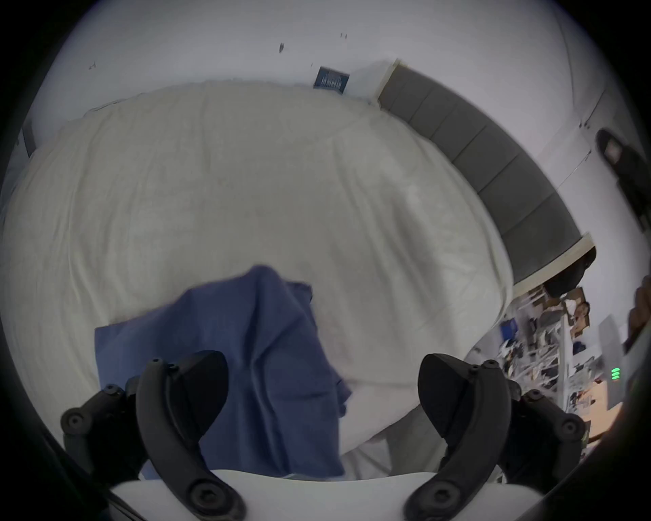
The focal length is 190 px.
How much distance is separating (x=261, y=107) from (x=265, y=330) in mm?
528

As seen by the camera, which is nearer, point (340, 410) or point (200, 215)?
point (340, 410)

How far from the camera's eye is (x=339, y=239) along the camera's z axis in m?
0.267

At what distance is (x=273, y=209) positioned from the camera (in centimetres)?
24.7

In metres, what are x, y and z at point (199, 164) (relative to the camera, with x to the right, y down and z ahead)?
(-0.195, -0.150, 0.233)

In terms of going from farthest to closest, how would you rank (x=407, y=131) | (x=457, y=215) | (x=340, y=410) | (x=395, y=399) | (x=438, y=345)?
(x=407, y=131)
(x=457, y=215)
(x=438, y=345)
(x=395, y=399)
(x=340, y=410)

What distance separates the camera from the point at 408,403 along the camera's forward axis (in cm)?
19.9

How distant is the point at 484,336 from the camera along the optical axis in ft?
1.008

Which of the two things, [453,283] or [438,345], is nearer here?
[438,345]

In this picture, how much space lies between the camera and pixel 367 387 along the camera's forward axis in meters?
0.188

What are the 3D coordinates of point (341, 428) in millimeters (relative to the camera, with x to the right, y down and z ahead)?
(17, 182, 158)

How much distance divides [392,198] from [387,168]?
0.359 feet

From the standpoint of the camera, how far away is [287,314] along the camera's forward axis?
0.186 meters

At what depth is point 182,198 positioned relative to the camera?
0.201 meters

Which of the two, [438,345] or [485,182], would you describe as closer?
[438,345]

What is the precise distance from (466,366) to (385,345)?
168mm

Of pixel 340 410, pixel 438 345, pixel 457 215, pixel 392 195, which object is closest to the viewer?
pixel 340 410

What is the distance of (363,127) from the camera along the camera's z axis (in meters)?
0.498

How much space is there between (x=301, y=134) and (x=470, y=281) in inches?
19.31

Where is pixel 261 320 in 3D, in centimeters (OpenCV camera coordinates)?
(-6.2, 5.6, 17.4)

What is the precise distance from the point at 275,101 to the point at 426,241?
1.857ft

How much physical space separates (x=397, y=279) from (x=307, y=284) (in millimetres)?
138

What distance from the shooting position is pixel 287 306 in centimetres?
18.9
